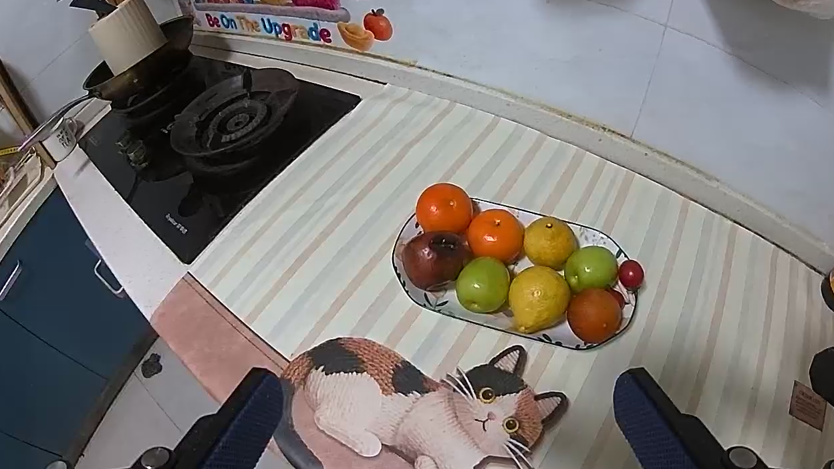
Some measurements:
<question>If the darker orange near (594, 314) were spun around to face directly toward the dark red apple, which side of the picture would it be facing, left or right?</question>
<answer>left</answer>
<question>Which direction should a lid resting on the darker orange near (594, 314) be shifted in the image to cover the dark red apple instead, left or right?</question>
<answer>left</answer>
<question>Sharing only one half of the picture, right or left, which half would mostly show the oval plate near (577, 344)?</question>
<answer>right</answer>
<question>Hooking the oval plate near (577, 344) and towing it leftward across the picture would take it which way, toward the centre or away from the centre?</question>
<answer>toward the centre</answer>
